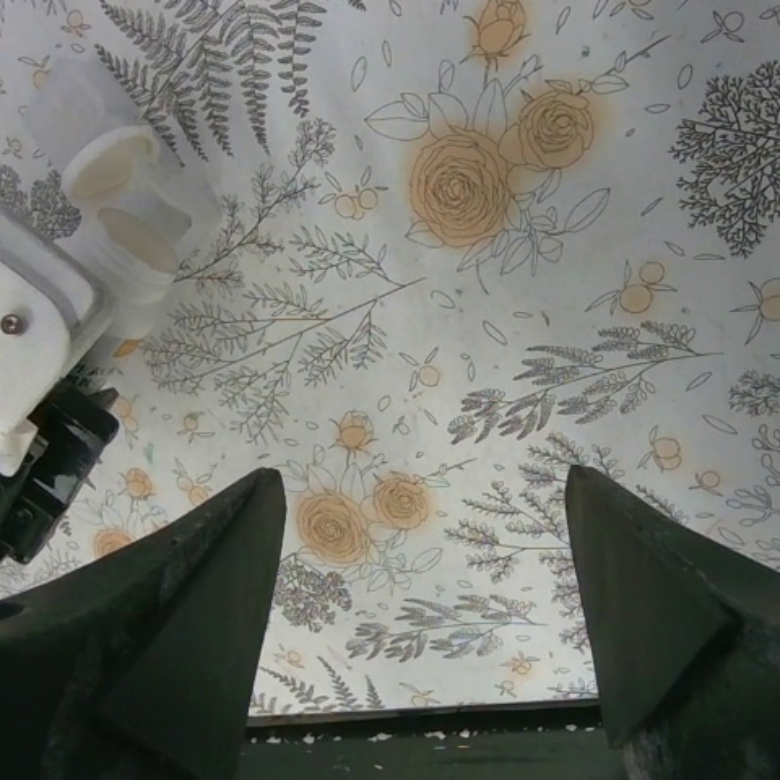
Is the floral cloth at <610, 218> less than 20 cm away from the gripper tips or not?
yes

